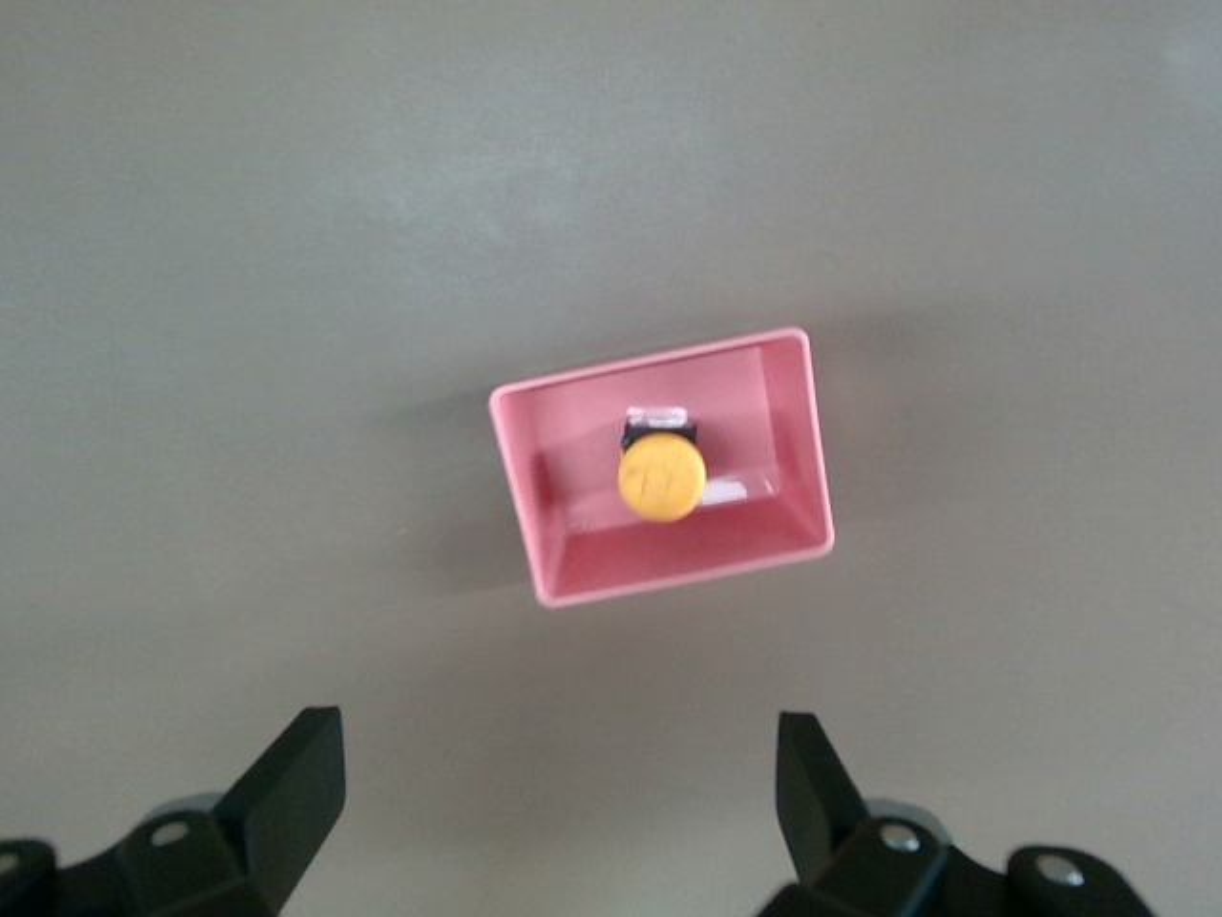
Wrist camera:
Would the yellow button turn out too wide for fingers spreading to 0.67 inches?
Yes.

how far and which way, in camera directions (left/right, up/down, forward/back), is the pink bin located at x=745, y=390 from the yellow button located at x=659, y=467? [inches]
right 2.0, then up 1.6, then forward 3.0

